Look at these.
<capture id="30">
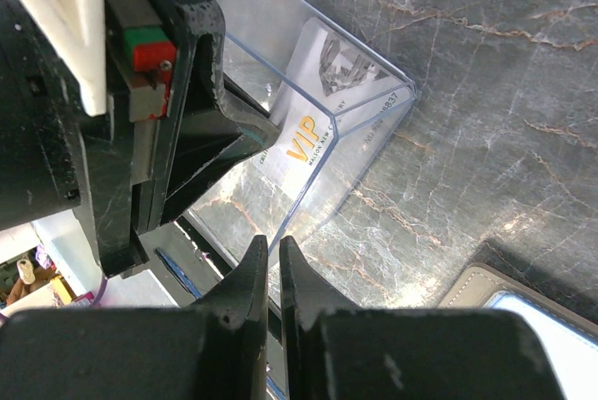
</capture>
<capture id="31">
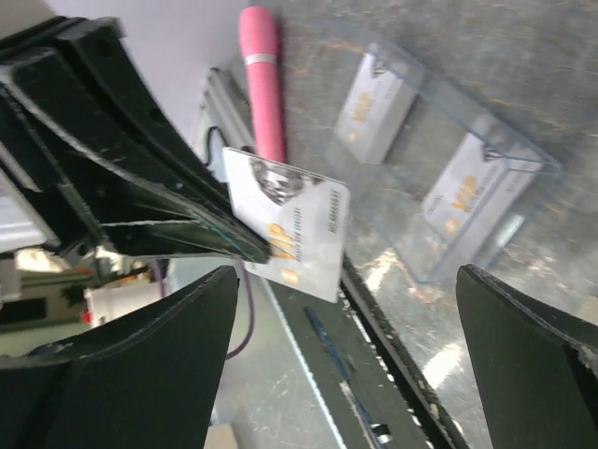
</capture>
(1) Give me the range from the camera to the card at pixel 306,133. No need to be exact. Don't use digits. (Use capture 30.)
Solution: eighteen centimetres
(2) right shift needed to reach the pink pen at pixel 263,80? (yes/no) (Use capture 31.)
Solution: no
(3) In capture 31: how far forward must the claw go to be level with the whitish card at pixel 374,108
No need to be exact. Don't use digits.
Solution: twenty-one centimetres
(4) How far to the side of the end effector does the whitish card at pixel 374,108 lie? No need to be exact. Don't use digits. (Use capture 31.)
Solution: two centimetres right
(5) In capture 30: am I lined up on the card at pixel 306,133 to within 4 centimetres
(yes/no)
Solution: yes
